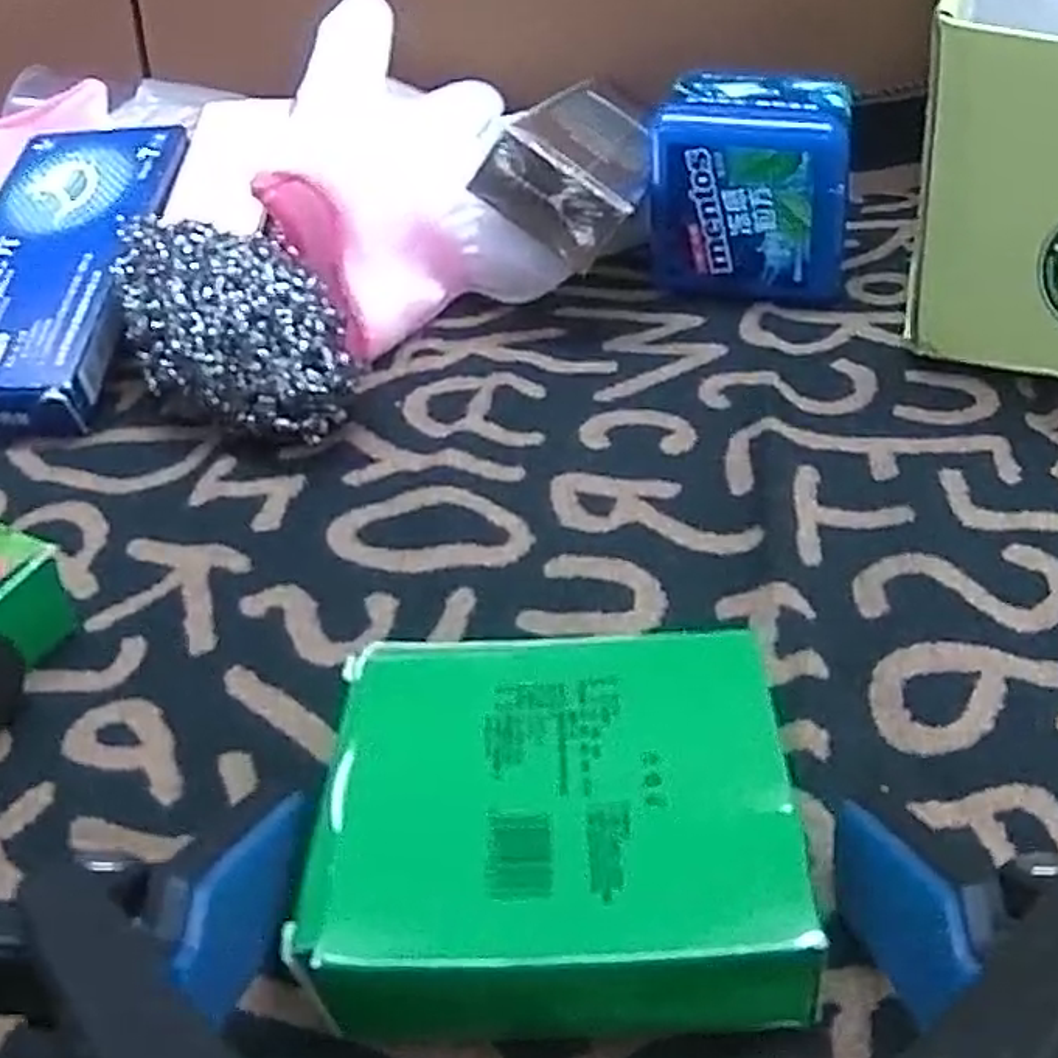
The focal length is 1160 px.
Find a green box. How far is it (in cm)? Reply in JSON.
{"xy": [558, 839], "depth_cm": 13.2}
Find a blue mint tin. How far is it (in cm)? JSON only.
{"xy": [748, 153], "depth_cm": 29.4}
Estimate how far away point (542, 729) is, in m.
0.146
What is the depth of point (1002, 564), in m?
0.216
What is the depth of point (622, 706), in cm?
15.1
